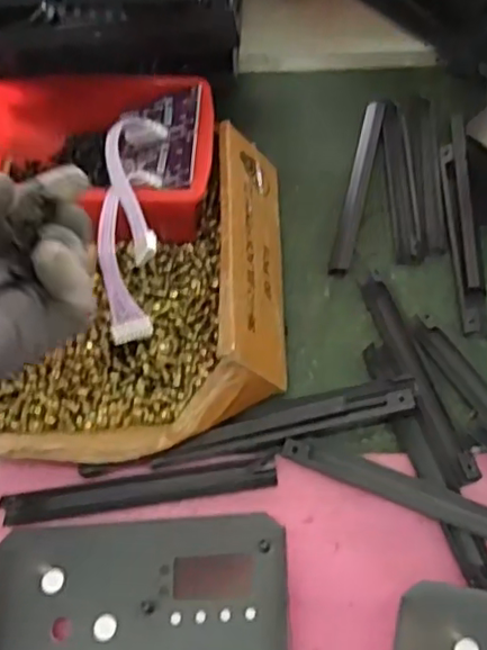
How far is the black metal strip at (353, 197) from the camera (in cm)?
47.5
